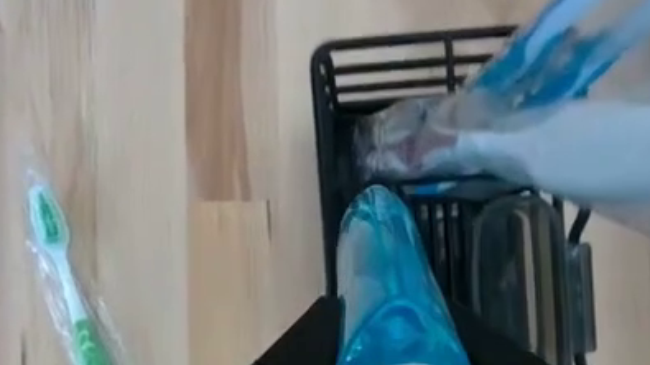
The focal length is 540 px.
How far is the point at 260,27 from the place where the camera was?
25.7 centimetres

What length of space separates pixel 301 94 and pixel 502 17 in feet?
0.323

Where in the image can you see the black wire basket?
[328, 112]

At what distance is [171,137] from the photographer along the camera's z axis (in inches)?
10.07

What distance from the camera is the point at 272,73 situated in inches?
10.04

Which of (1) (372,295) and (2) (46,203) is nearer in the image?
(1) (372,295)

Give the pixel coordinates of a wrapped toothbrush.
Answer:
(599,145)

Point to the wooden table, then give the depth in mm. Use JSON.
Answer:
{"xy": [56, 127], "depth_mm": 260}

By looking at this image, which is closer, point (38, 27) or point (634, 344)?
point (634, 344)

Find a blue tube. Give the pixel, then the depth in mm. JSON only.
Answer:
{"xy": [389, 301], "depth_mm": 84}

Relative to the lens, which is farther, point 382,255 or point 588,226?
point 588,226

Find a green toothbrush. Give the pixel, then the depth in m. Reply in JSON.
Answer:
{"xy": [73, 301], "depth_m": 0.251}

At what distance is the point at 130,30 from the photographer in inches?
10.31

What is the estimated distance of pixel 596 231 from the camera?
0.779 ft

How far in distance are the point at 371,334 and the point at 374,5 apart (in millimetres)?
206

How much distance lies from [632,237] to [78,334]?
10.27 inches

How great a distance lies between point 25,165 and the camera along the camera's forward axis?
0.260 metres

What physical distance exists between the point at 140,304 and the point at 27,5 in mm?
154

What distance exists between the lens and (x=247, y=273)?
0.247 meters

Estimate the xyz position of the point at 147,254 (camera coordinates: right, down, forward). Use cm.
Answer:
(-8.4, 3.4, 25.2)

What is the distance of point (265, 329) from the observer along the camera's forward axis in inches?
9.62

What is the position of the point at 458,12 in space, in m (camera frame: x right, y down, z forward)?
(0.062, -0.078, 0.251)
